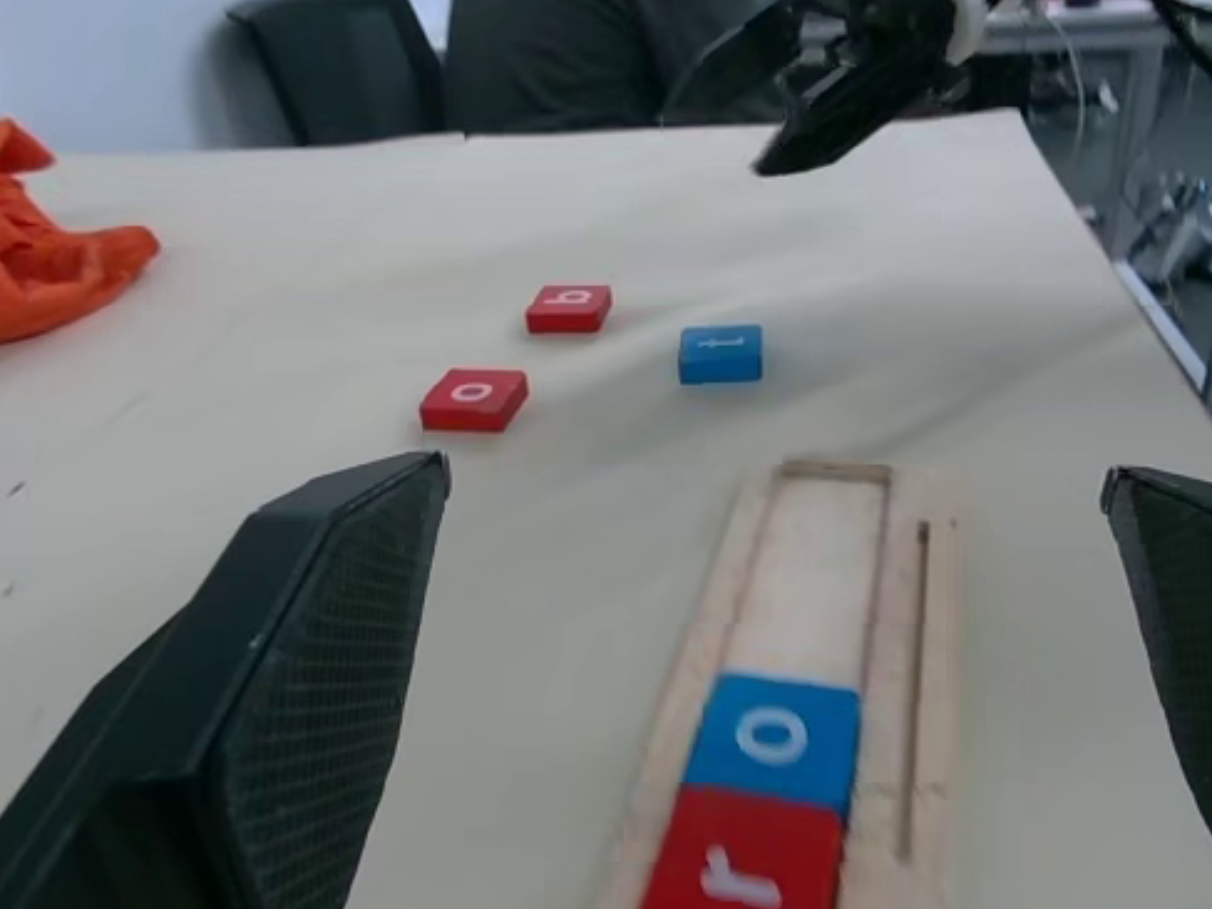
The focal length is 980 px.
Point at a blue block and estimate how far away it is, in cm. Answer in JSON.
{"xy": [771, 736], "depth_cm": 18.7}
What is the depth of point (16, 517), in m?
0.29
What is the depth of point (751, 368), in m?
0.34
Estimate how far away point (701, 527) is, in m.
0.27
